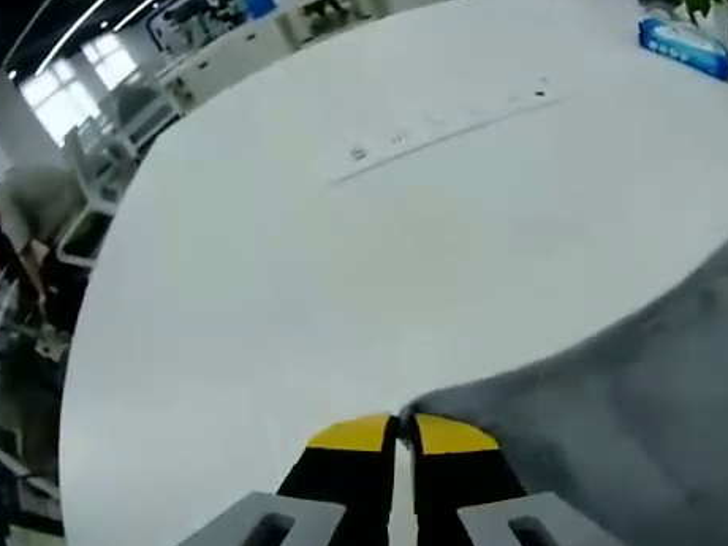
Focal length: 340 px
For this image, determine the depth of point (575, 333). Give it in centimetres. 15.4 centimetres.
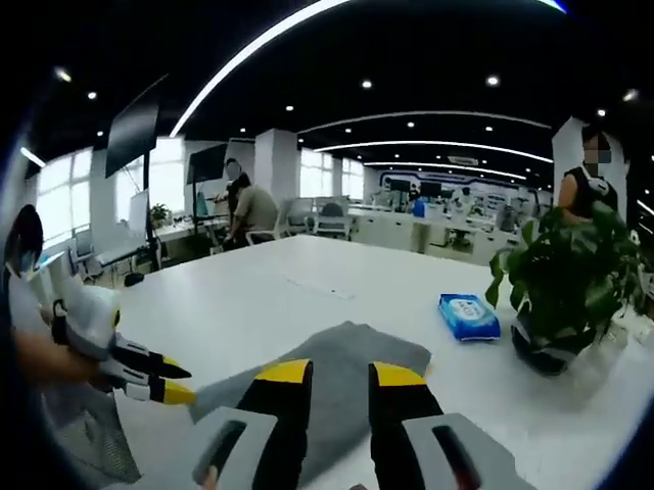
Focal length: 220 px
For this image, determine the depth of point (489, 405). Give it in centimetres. 20.3 centimetres.
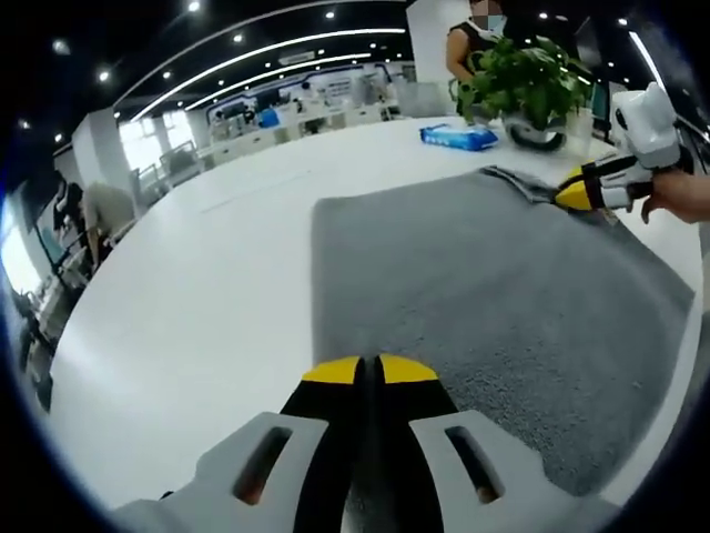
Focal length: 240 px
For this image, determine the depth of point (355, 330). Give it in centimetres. 13.8 centimetres.
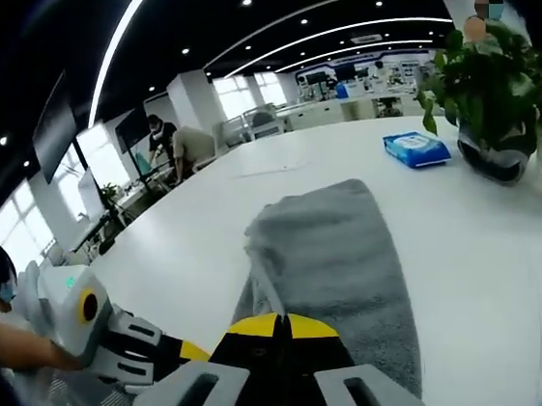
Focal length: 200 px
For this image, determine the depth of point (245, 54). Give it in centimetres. 412.1 centimetres.
